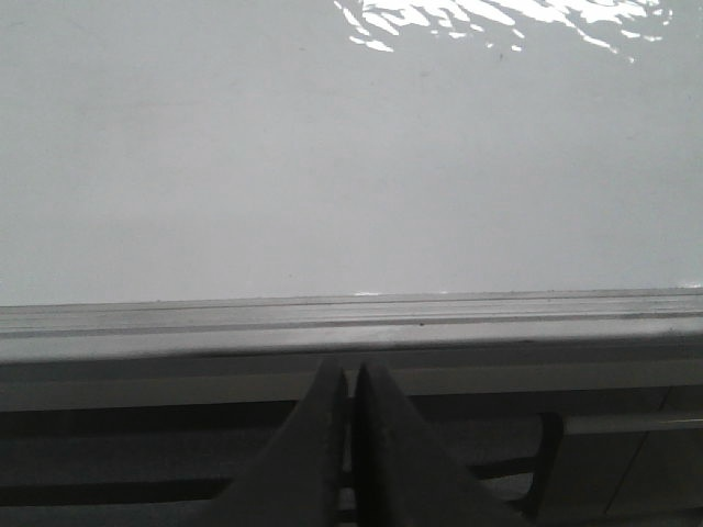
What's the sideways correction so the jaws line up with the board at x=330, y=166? Left 0.006 meters
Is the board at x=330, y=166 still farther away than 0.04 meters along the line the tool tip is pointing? Yes
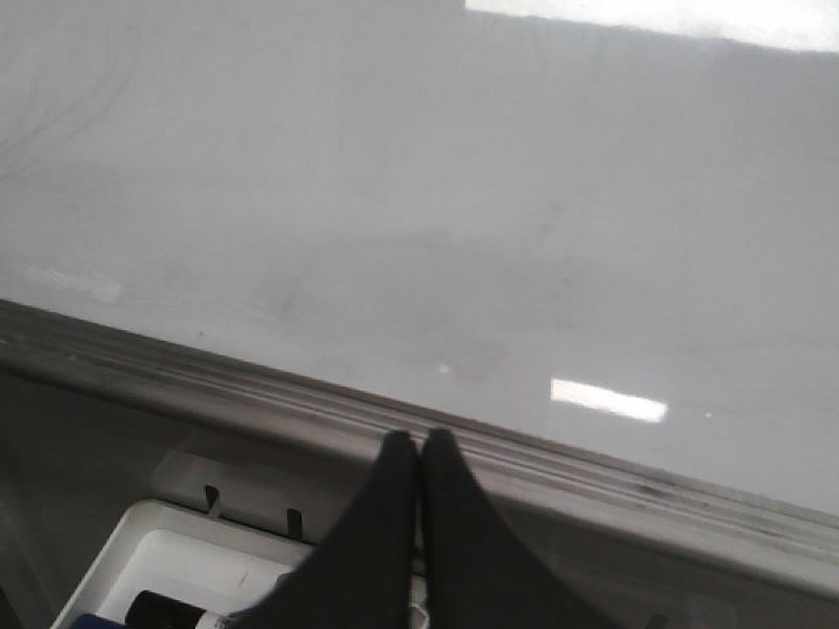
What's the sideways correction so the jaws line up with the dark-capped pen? Left 0.108 meters
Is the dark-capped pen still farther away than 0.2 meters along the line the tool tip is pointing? No
